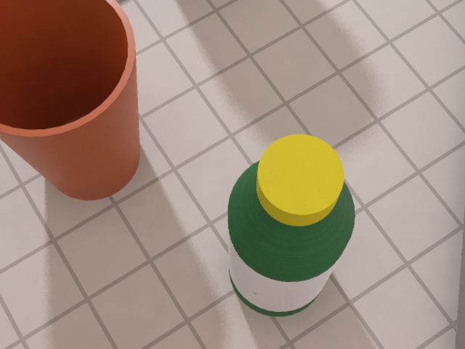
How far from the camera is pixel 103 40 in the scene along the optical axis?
0.331 metres

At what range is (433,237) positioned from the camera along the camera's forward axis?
37.5cm

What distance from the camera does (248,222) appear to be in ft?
0.869

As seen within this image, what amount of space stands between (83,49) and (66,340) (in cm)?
14.8

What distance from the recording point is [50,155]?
30.1 centimetres

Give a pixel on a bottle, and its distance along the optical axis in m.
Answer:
(288, 225), 0.252 m

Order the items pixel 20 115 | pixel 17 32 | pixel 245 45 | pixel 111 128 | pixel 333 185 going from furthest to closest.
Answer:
pixel 245 45 → pixel 20 115 → pixel 17 32 → pixel 111 128 → pixel 333 185

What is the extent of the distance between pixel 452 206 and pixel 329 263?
13.8 cm

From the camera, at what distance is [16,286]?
366 millimetres

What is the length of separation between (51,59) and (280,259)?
0.164 meters

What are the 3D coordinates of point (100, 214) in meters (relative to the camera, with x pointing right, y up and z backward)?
(-0.072, -0.022, -0.380)

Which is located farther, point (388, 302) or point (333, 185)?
point (388, 302)

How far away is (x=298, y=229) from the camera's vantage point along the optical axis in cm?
25.3

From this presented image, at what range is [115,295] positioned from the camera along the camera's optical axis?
0.364 metres

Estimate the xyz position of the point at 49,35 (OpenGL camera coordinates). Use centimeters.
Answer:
(-8.8, 6.7, -33.4)

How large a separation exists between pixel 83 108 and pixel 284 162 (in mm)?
184

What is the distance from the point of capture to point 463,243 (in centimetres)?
36.0

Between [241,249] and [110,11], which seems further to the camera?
[110,11]
